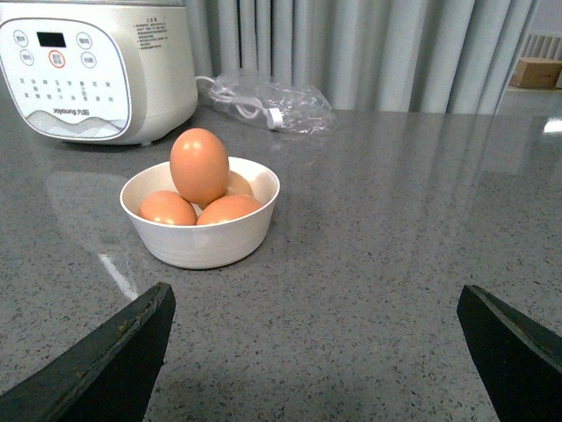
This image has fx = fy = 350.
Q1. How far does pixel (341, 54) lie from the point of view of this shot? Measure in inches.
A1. 24.9 in from the camera.

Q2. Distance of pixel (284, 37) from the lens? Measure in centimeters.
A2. It's about 61.1 cm away.

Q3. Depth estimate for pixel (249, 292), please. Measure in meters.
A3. Its depth is about 0.237 m.

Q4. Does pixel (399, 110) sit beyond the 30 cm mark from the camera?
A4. Yes.

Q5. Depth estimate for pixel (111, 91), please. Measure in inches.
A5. It's about 15.4 in away.

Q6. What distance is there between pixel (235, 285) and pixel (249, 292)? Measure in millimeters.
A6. roughly 12 mm

